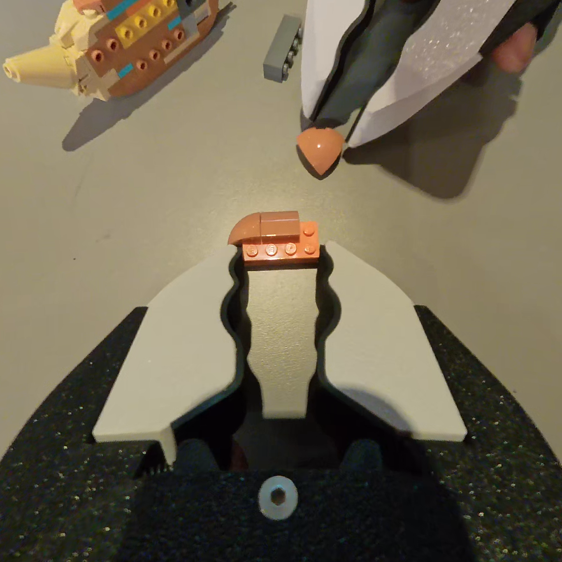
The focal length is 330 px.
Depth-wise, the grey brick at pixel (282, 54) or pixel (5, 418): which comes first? Checking the grey brick at pixel (282, 54) against pixel (5, 418), the one with less depth is pixel (5, 418).
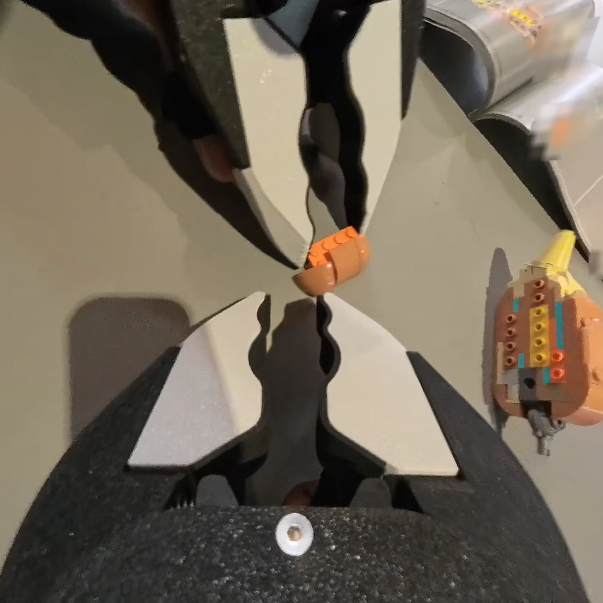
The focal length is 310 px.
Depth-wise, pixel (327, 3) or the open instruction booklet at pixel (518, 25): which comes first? Checking pixel (327, 3) against the open instruction booklet at pixel (518, 25), the one with less depth is pixel (327, 3).
